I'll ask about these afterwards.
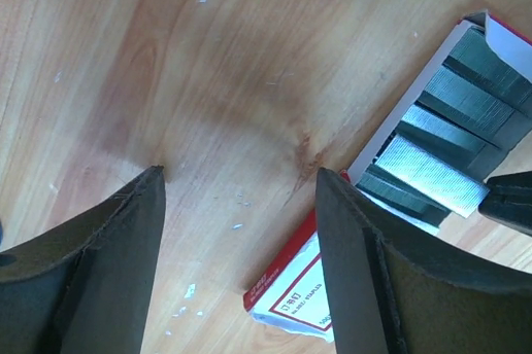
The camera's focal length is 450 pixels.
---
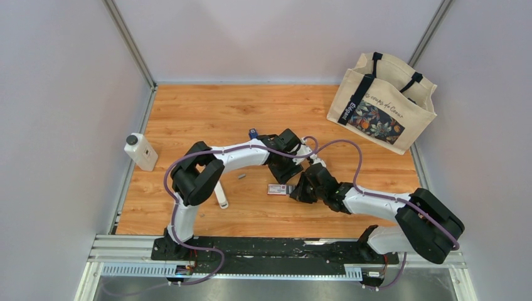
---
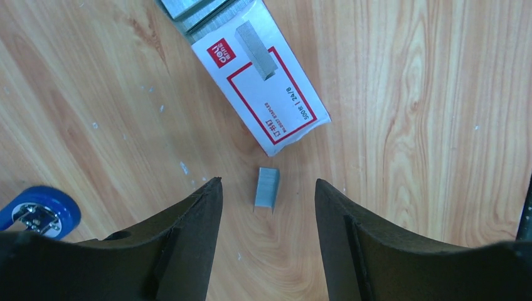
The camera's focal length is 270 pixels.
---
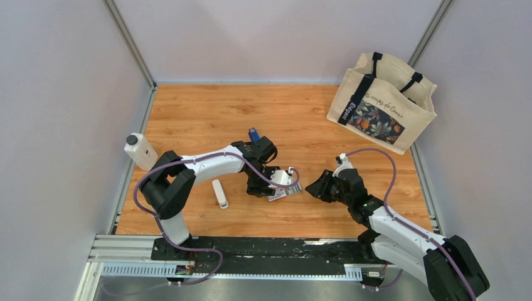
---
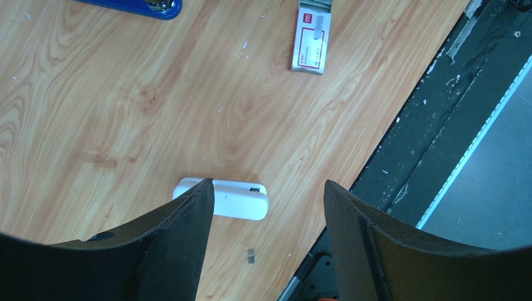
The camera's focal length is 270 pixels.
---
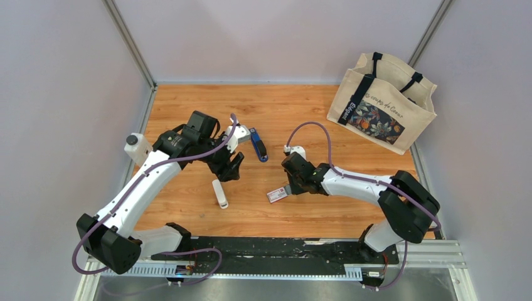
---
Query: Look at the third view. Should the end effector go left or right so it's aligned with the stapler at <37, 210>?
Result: left
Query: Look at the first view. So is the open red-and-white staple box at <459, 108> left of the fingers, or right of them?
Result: right
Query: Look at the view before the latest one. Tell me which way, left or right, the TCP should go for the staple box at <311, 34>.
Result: right
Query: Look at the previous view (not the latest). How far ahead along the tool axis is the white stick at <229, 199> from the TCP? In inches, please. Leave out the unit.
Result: 2.5
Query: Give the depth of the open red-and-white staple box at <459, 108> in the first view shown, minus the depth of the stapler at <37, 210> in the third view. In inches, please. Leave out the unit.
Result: -1.1
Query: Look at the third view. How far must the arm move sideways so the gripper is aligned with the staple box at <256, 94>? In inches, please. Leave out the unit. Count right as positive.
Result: -0.2
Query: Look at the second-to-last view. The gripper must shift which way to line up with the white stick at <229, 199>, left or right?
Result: left
